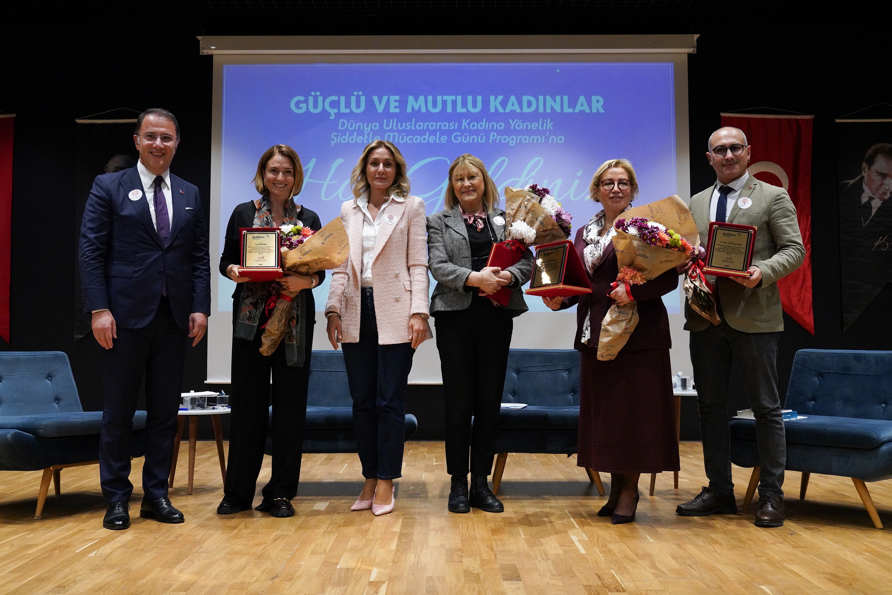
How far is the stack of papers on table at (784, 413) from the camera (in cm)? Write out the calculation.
Endpoints: (737, 414), (806, 415)
Real size ≈ 32.8 cm
Size in pixels = √((806 − 737)² + (415 − 414)²) = 69 px
Focal length ≈ 670 px
Distance from the camera = focal length × real size / size in pixels = 670 × 32.8 / 69 = 318.5 cm
